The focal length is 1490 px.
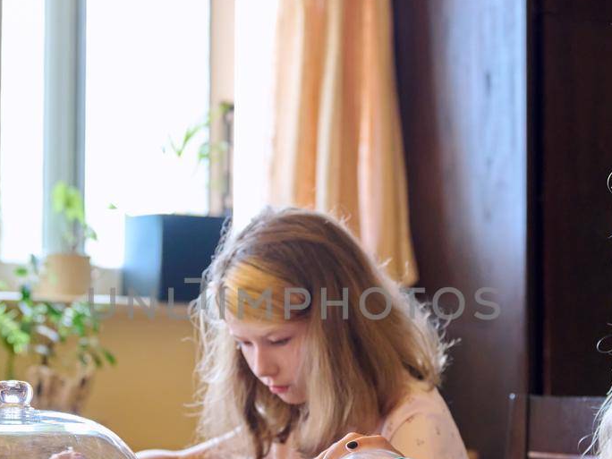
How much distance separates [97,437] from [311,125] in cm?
265

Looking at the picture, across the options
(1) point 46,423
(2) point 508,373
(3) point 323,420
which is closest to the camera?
(1) point 46,423

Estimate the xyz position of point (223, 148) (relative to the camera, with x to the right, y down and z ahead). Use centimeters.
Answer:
(-22, -21, 397)

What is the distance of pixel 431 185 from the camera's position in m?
3.95

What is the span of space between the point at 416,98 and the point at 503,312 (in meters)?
0.67

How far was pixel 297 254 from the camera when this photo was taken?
2114mm

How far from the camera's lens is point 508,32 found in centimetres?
372

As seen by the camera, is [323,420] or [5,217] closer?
[323,420]

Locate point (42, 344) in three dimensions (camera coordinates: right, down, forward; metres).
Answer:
(-0.62, 0.27, 3.50)

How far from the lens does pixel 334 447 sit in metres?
1.37

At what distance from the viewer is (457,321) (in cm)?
385

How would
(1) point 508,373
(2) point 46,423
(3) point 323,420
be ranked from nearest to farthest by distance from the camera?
(2) point 46,423 < (3) point 323,420 < (1) point 508,373

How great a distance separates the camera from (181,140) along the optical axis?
13.0 ft

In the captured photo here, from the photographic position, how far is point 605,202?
3775 mm

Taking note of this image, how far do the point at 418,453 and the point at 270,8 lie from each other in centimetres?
245

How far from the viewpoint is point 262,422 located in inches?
87.7

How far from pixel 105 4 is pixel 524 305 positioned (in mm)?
1357

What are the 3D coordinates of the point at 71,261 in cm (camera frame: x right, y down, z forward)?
(-58, 8, 364)

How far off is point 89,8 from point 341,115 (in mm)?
718

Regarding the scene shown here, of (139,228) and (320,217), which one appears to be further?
(139,228)

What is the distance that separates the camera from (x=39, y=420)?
1383 mm

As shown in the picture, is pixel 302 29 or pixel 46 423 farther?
pixel 302 29

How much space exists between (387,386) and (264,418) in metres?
0.24
